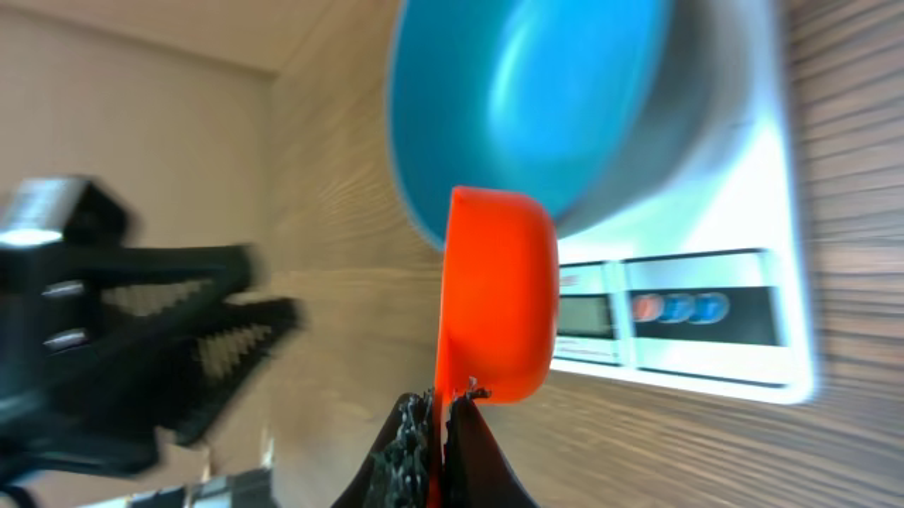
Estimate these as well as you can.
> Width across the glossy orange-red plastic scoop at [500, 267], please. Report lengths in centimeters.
The breadth of the glossy orange-red plastic scoop at [500, 267] is about 2.7 centimeters.
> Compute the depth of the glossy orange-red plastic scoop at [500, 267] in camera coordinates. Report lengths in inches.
The distance from the camera to the glossy orange-red plastic scoop at [500, 267] is 4.2 inches.
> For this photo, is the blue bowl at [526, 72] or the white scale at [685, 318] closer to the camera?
In the comparison between the blue bowl at [526, 72] and the white scale at [685, 318], the closer to the camera is the white scale.
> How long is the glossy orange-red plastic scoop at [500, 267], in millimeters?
Along its longest axis, the glossy orange-red plastic scoop at [500, 267] measures 52 millimeters.
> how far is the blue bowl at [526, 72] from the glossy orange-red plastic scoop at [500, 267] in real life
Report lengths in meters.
As the crow flies, the glossy orange-red plastic scoop at [500, 267] to the blue bowl at [526, 72] is 0.182 meters.
